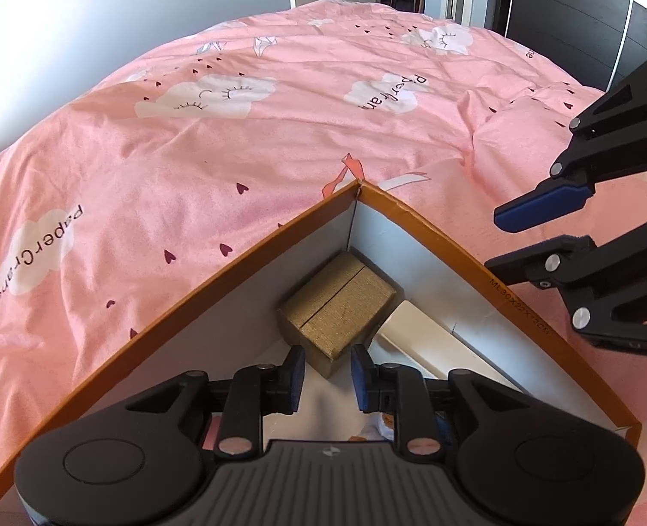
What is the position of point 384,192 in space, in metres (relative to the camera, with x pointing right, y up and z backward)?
(0.031, 0.036, -0.159)

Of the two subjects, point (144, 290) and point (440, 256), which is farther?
point (144, 290)

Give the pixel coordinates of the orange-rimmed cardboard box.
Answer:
(419,213)

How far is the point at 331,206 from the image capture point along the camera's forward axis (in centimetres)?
16.0

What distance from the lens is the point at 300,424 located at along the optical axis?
190mm

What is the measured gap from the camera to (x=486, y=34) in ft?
1.865

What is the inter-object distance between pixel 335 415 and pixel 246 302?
10.0cm

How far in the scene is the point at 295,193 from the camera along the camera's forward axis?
0.298 meters

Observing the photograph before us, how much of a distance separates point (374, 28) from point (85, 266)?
0.818 m

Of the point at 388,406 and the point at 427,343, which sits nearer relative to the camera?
the point at 388,406

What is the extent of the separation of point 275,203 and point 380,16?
883 millimetres

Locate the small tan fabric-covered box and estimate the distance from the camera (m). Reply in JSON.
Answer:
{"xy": [338, 310], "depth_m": 0.183}

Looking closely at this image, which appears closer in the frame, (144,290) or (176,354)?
(176,354)

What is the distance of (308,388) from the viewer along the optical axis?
20.4cm

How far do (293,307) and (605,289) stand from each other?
156mm

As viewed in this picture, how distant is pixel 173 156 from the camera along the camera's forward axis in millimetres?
319

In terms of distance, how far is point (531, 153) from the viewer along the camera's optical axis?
0.907 ft

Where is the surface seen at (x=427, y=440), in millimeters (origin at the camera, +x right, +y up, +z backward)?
(23, -39, -59)

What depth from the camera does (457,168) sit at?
0.298 metres
